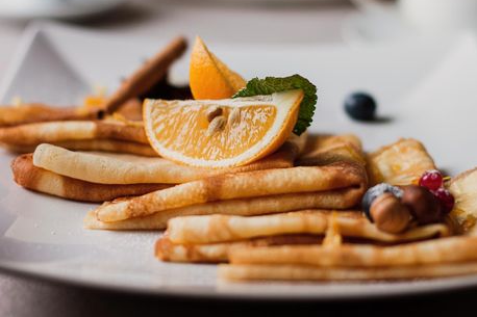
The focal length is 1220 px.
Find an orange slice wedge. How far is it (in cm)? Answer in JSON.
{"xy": [220, 127], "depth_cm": 51.8}
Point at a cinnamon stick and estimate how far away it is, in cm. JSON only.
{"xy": [147, 75], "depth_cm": 61.9}
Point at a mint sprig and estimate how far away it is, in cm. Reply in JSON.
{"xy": [282, 86], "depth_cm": 51.9}
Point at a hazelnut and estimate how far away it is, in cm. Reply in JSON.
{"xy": [422, 204], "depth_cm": 47.0}
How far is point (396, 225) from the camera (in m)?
0.464
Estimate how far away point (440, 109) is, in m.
0.628
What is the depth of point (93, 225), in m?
0.497
